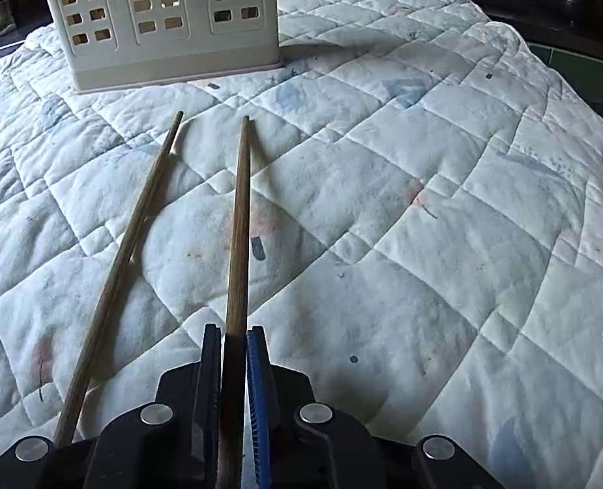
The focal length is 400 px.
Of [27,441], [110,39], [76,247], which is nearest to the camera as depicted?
[27,441]

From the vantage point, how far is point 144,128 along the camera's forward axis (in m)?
0.258

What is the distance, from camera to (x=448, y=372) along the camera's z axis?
0.145 m

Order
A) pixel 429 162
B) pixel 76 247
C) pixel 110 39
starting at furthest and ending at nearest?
pixel 110 39
pixel 429 162
pixel 76 247

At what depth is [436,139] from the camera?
25.2 cm

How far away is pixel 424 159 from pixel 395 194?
0.138 feet

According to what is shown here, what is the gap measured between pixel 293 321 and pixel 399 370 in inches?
1.85

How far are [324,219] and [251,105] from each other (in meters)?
0.126

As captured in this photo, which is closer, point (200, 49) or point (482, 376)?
point (482, 376)

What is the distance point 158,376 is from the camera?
0.459ft

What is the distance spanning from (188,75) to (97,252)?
0.196 meters

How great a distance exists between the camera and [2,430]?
4.56 inches

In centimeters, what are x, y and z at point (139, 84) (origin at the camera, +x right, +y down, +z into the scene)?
(-13.6, -13.9, 30.6)

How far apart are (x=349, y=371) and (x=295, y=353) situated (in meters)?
0.022

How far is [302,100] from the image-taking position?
283 millimetres

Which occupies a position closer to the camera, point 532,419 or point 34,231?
point 532,419

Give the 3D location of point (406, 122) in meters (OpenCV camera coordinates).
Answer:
(0.076, -0.084, 0.267)

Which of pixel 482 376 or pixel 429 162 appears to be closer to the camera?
pixel 482 376

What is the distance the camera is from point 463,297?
6.66 inches

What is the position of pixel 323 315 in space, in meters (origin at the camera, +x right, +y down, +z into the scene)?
(0.009, 0.029, 0.162)

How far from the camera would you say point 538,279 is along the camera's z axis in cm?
17.6

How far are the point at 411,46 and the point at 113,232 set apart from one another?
343 mm

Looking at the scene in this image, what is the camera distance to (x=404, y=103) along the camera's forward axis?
285mm
